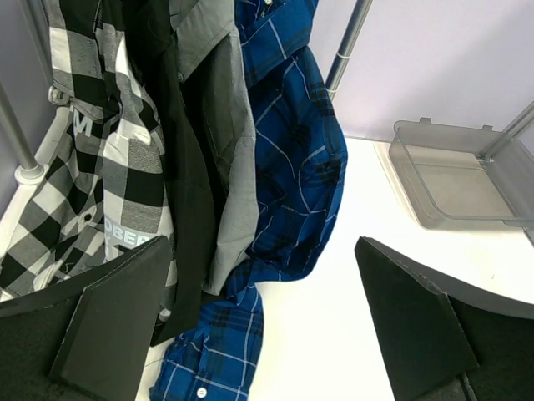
For horizontal alignment with the stationary gripper, must the blue plaid shirt at pixel (210, 362) be moved to the left? (Y/N)
N

right or left: gripper position relative to the grey shirt at pixel (203, 24) in the photo?
right

If the robot picked up the blue plaid shirt at pixel (210, 362) and carried it over to the grey shirt at pixel (203, 24), would it move up or down in the image?
up

Imagine the robot picked up the blue plaid shirt at pixel (210, 362) and placed it at the grey shirt at pixel (203, 24). Would it have moved the object closer to the camera or farther from the camera?
closer

